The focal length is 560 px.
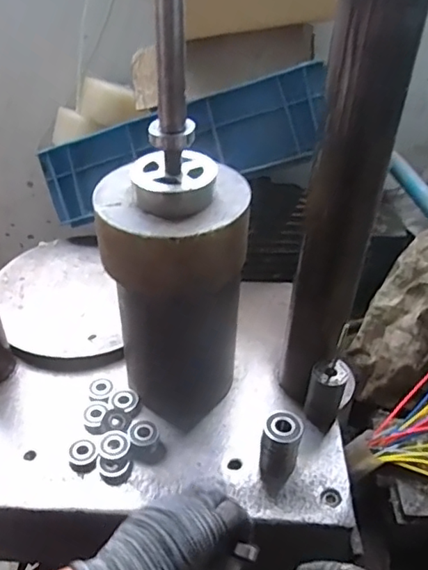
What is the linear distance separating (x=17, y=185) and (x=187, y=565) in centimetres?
93.8

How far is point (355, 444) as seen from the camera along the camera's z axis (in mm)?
708

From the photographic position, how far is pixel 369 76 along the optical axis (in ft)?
1.433

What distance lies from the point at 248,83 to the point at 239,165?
106 millimetres

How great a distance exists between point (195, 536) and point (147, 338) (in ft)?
0.737

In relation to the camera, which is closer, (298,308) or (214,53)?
(298,308)

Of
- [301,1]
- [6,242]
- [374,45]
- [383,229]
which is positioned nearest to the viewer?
[374,45]

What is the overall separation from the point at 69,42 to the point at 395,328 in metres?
0.745

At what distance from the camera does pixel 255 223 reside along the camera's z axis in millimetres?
929

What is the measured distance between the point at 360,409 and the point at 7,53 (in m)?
0.865

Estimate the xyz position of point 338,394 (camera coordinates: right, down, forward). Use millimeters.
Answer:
(135, 120, 612)

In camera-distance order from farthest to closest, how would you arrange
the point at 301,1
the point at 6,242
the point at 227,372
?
1. the point at 6,242
2. the point at 301,1
3. the point at 227,372

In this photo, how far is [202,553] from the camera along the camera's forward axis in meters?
0.426

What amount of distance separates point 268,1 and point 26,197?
0.648 m

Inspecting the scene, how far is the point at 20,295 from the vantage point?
77.1 centimetres

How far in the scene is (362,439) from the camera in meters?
0.707

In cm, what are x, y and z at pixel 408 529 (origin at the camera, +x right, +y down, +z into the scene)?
(23.7, 29.9, 67.9)

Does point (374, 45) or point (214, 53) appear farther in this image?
point (214, 53)

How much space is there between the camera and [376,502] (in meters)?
0.721

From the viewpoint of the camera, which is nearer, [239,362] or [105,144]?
[239,362]

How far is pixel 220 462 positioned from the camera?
1.943ft

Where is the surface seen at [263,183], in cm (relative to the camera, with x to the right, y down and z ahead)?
(7.6, -15.7, 89.9)

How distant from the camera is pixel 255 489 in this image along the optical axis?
57.1cm
